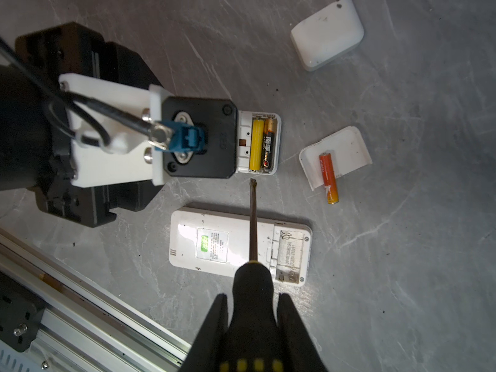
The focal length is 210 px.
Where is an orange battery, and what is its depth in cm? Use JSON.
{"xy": [328, 177], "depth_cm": 19.0}
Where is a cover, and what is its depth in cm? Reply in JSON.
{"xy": [326, 34], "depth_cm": 18.0}
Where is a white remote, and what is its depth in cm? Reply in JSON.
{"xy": [218, 245], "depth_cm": 20.4}
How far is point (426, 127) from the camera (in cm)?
18.4
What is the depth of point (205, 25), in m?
0.21
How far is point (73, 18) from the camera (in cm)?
23.0
